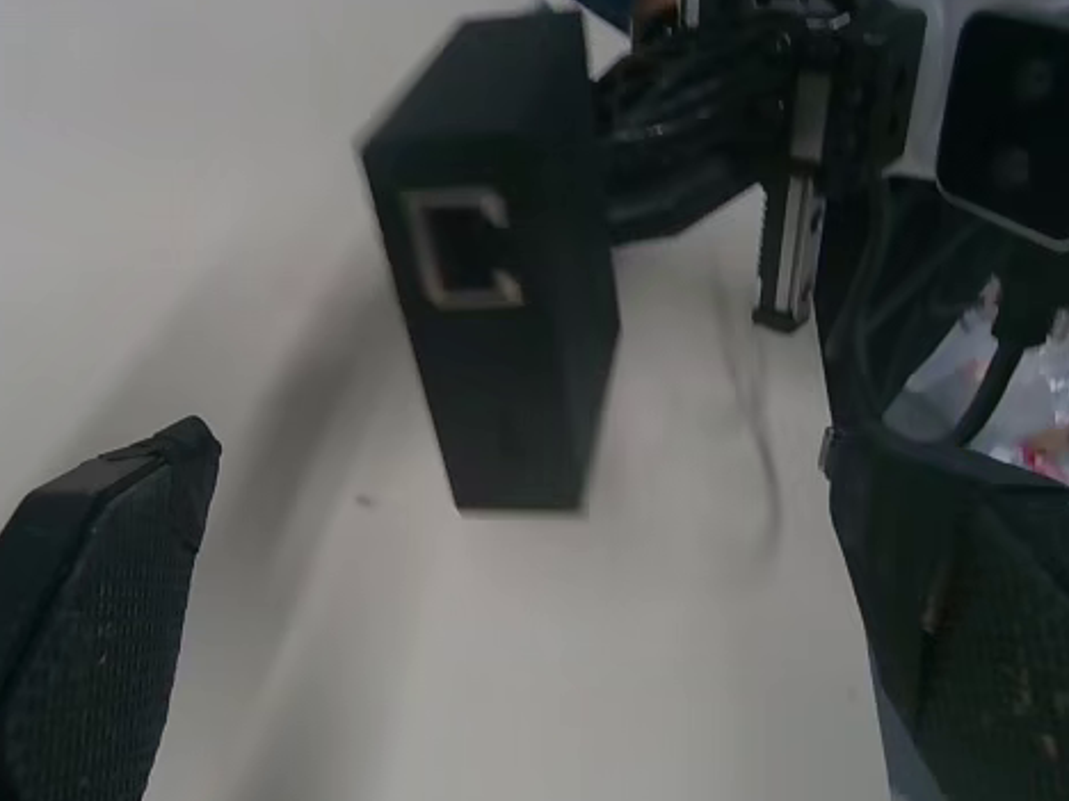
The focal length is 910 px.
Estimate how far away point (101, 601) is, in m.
0.07
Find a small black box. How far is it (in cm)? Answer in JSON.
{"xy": [480, 163], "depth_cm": 10.5}
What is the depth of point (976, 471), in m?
0.08
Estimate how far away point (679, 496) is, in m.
0.27
